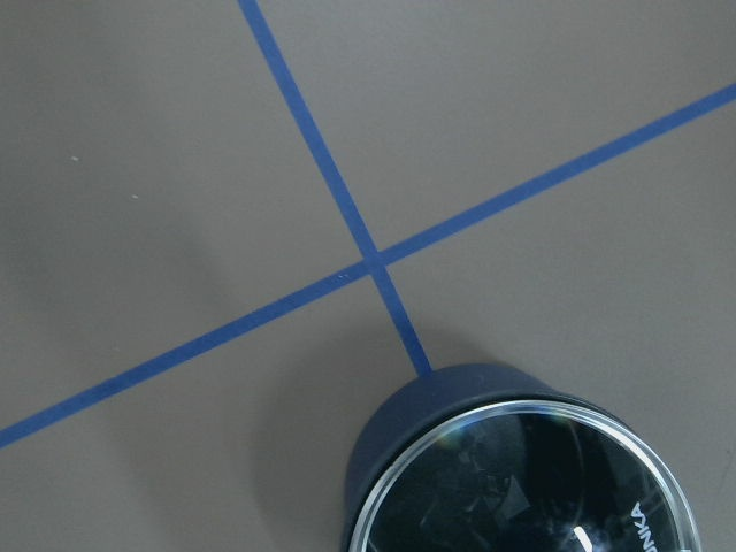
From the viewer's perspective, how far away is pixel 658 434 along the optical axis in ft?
1.17

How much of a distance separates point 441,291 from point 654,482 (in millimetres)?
154

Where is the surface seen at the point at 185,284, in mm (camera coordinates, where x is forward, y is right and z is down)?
(323, -110, 4)

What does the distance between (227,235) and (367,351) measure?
112 mm

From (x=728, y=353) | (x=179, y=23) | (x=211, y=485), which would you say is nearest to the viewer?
(x=179, y=23)

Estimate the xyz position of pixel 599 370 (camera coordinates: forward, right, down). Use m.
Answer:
(0.349, 0.151, 0.061)

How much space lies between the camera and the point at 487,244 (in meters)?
0.34

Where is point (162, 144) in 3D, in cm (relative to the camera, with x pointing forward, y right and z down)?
(31.6, -12.2, -7.9)

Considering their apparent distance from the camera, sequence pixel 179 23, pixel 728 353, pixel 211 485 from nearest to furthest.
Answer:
pixel 179 23 < pixel 211 485 < pixel 728 353

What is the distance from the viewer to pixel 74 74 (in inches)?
12.19

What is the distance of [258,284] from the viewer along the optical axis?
327 mm

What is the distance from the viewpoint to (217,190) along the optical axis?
32.1 centimetres

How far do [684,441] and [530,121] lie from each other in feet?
0.78

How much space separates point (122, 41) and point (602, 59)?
291 millimetres

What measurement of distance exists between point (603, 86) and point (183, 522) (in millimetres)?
379

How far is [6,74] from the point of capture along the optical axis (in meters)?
0.31

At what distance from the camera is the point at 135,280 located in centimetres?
32.1

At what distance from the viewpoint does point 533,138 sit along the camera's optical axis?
334 mm

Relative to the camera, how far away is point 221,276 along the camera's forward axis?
325 mm

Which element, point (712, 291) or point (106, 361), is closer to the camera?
point (106, 361)

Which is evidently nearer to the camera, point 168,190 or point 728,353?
point 168,190

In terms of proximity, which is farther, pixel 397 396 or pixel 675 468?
pixel 675 468

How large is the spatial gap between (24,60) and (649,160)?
0.38 metres
